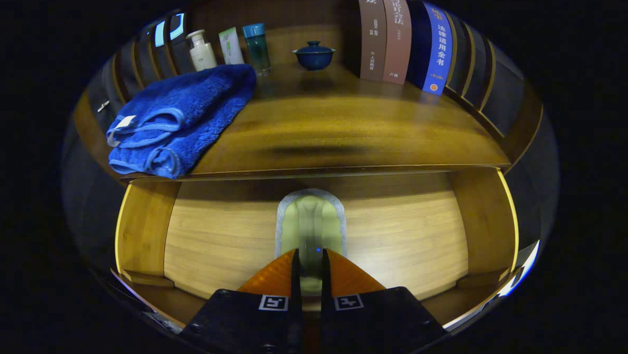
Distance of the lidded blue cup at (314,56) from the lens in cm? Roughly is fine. around 21 cm
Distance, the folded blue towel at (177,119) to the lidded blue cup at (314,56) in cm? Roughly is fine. around 24 cm
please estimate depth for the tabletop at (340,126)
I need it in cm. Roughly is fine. around 15 cm
